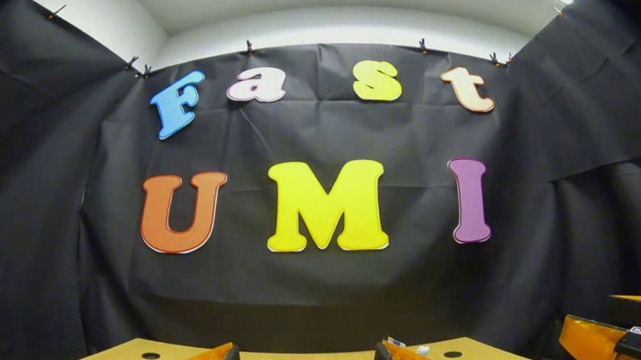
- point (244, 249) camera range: 565 millimetres
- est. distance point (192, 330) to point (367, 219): 500 millimetres
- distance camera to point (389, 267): 565 millimetres
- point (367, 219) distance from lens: 605 millimetres
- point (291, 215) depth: 603 millimetres
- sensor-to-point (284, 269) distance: 547 millimetres
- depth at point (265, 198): 627 millimetres
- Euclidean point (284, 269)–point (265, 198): 193 millimetres
